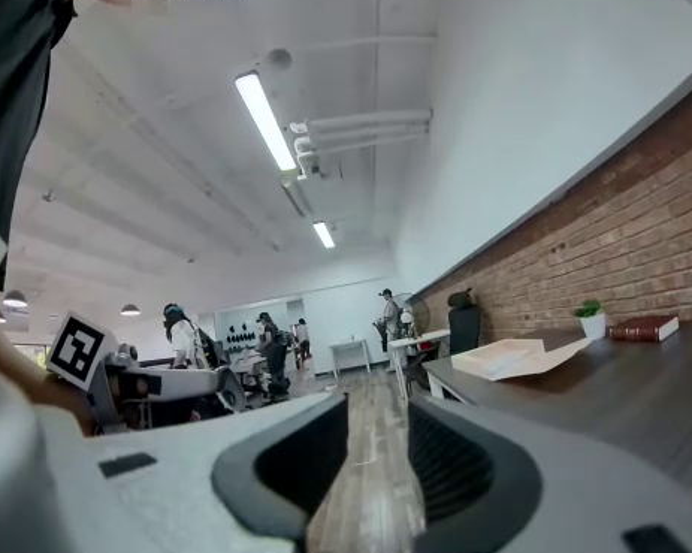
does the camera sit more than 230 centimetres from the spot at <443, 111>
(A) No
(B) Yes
(A) No
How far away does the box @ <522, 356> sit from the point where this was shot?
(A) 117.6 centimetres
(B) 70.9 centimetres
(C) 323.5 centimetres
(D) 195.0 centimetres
(B) 70.9 centimetres
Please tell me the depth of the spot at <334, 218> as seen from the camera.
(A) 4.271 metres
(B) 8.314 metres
(A) 4.271 metres
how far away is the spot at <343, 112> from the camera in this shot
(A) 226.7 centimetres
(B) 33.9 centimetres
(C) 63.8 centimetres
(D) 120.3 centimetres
(A) 226.7 centimetres
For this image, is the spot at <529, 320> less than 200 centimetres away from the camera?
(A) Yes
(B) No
(A) Yes
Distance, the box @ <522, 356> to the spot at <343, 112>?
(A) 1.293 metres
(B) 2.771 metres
(B) 2.771 metres
